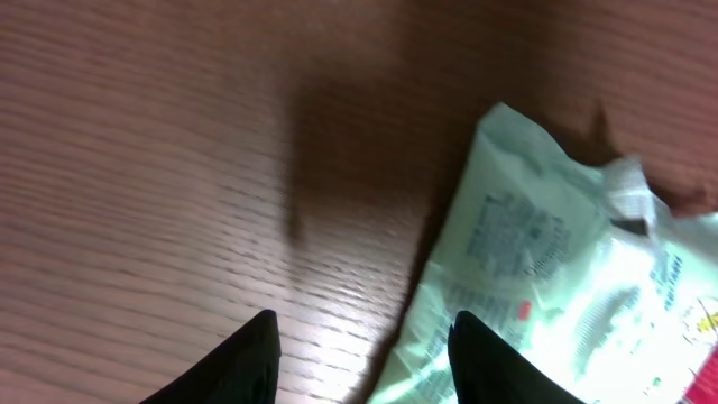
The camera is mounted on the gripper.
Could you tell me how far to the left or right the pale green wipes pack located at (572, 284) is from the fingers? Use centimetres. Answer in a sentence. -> Relative to the jaws, the side-to-side position of the pale green wipes pack located at (572, 284) is 6 cm right.
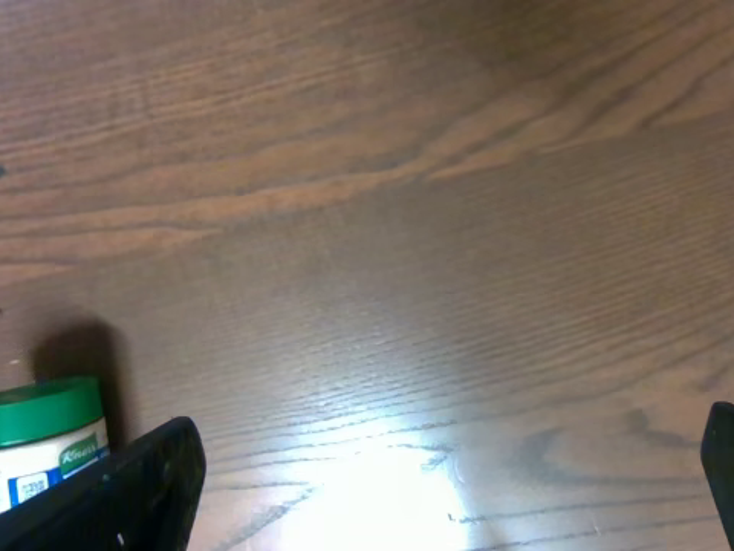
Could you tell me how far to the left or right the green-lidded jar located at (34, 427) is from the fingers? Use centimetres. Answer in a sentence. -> Relative to the jaws, the side-to-side position of the green-lidded jar located at (34, 427) is 23 cm left.
